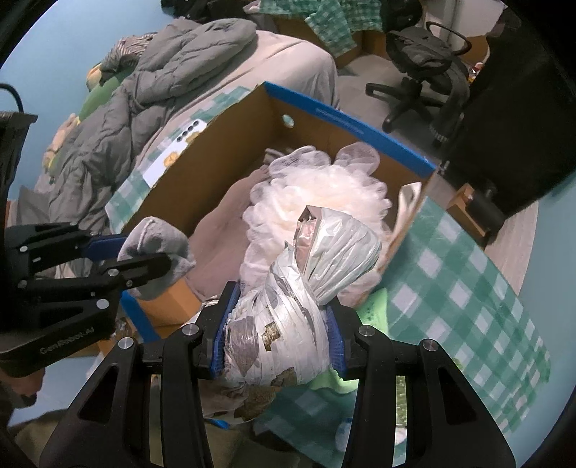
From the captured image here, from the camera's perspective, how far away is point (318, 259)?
0.302ft

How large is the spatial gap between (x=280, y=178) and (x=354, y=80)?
1540 mm

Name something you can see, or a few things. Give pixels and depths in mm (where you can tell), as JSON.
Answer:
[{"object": "crumpled plastic bag", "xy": [288, 317], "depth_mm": 84}, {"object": "loofah", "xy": [316, 202]}, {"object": "sock", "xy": [158, 248], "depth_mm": 137}]

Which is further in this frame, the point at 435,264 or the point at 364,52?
the point at 364,52

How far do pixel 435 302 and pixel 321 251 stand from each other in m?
0.24

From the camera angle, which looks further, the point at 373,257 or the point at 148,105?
the point at 148,105

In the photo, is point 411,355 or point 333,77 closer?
point 411,355

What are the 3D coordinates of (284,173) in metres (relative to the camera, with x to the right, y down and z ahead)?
(0.006, -0.052, 0.190)

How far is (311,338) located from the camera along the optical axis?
0.272ft

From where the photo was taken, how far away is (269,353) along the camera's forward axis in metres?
0.08

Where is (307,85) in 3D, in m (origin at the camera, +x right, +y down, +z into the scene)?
(0.132, -0.650, 0.826)

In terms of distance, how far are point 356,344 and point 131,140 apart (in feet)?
3.13

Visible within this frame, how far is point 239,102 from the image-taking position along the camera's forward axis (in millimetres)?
227

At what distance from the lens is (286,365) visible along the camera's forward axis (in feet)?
0.26

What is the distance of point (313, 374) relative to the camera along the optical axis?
3.19 inches

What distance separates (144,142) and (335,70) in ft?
3.19

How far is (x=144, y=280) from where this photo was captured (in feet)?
0.40

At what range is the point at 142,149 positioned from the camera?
0.74 m
